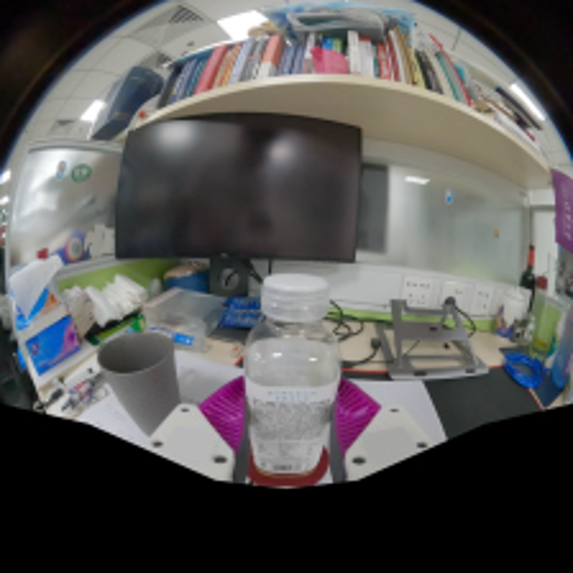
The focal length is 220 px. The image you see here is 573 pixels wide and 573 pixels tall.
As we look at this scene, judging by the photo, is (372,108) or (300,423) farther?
(372,108)

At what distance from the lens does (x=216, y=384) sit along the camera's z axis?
0.278 m

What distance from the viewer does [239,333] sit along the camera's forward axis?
43.6 cm

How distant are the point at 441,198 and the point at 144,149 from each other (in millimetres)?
728

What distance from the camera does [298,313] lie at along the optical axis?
100 mm

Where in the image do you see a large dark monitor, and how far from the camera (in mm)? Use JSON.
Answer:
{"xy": [244, 190], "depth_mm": 411}

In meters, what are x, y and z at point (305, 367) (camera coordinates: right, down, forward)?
(0.008, 0.037, 0.097)

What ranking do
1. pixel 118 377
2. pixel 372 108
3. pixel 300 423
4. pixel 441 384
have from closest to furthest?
pixel 300 423 < pixel 118 377 < pixel 441 384 < pixel 372 108

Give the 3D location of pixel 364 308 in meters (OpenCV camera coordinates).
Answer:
(0.192, 0.058, 0.537)

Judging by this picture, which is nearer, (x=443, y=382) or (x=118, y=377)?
(x=118, y=377)

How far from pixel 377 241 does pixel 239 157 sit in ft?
1.226

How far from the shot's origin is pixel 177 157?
0.369 metres

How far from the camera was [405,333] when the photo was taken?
383 mm

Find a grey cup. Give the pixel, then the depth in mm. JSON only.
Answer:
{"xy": [141, 379], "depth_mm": 137}

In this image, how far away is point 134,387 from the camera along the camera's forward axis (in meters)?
0.134

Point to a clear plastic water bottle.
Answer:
(292, 377)

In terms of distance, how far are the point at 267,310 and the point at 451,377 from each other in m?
0.373

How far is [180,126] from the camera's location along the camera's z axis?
13.63 inches

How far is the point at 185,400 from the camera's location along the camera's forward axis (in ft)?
0.778

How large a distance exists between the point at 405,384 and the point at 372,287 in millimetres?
281
